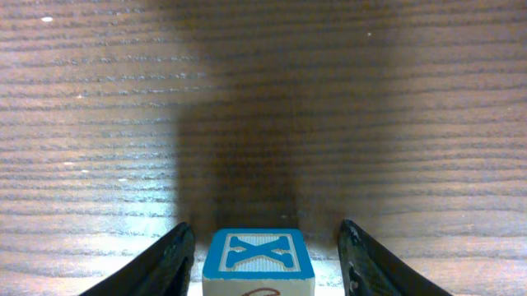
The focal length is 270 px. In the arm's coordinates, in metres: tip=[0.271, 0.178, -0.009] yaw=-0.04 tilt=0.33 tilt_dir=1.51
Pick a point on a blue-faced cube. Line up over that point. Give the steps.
Blue-faced cube: at (257, 265)
Where the gripper would land: (260, 244)
Offset right in the picture ≈ 0.000 m
Offset up in the picture ≈ 0.004 m
Picture right, in the arm's axes = (cos(yaw), sin(yaw)) = (cos(-0.04), sin(-0.04)) = (0.999, -0.040)
Picture up, in the arm's axes = (-sin(yaw), cos(yaw)) = (0.040, 0.999)
Move = offset right × picture right + offset up × picture up = 0.000 × (0.999, -0.040) + 0.004 × (0.040, 0.999) = (0.000, 0.004) m
New position = tip + move = (0.271, 0.178) + (0.000, 0.004) = (0.271, 0.182) m
Distance to move = √(0.000² + 0.004²) = 0.004 m
Lined up already (within 0.02 m)? 0.004 < 0.02, so yes
